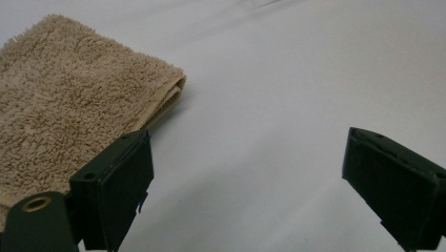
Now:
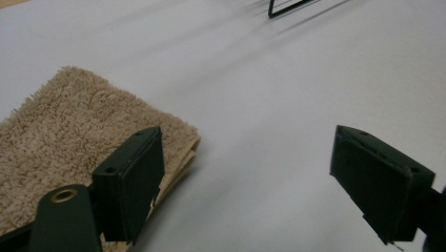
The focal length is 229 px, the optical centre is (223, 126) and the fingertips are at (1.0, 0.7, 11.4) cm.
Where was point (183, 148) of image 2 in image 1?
[169, 82]
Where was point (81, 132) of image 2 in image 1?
[66, 70]
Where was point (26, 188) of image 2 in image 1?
[7, 114]
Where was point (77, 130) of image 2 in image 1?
[62, 68]
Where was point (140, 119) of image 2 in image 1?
[127, 60]
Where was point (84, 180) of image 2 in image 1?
[69, 109]
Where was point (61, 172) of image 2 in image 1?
[44, 102]
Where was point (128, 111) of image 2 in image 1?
[115, 55]
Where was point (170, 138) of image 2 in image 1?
[157, 74]
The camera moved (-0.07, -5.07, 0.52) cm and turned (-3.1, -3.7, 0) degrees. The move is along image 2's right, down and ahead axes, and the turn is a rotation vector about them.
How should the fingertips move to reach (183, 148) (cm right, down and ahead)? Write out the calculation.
Same point in image 1: (169, 82)
Lens distortion: small
With the camera's turn undone = (169, 82) rotated by (3.1, 3.7, 0) degrees = (184, 70)
Parallax in y = 70 - 148 = -78 px
Pixels from centre = 70 - 126 = -56 px
Depth = (focal length · move down - pixels from centre · move ahead) / parallax = (229 · (-5.07) - (-56) · 0.52) / (-78) = (-1161.03 - (-29.12)) / (-78) = -1131.91 / (-78) = 14.5 cm
Right of the camera = (x - centre x) · depth / focal length = (183 - 223) · 14.5 / 229 = -2.5 cm
Down from the camera = (y - centre y) · depth / focal length = (148 - 126) · 14.5 / 229 = 1.4 cm
Offset = (right, down, depth) - fingertips = (-2.5, 1.4, 14.5) - (1.0, 0.7, 11.4) = (-3.5, 0.7, 3.1) cm
Is that point where the fingertips would close? no
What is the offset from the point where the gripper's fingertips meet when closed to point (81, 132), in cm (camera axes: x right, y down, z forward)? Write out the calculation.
Same point in image 1: (66, 70)
Lens distortion: small
With the camera's turn undone = (66, 70) rotated by (3.1, 3.7, 0) degrees = (85, 59)
Parallax in y = 59 - 132 = -73 px
Pixels from centre = 59 - 126 = -67 px
Depth = (focal length · move down - pixels from centre · move ahead) / parallax = (229 · (-5.07) - (-67) · 0.52) / (-73) = (-1161.03 - (-34.84)) / (-73) = -1126.19 / (-73) = 15.4 cm
Right of the camera = (x - centre x) · depth / focal length = (81 - 223) · 15.4 / 229 = -9.5 cm
Down from the camera = (y - centre y) · depth / focal length = (132 - 126) · 15.4 / 229 = 0.4 cm
Offset = (right, down, depth) - fingertips = (-9.5, 0.4, 15.4) - (1.0, 0.7, 11.4) = (-10.5, -0.3, 4.0) cm
Is that point where the fingertips would close? no
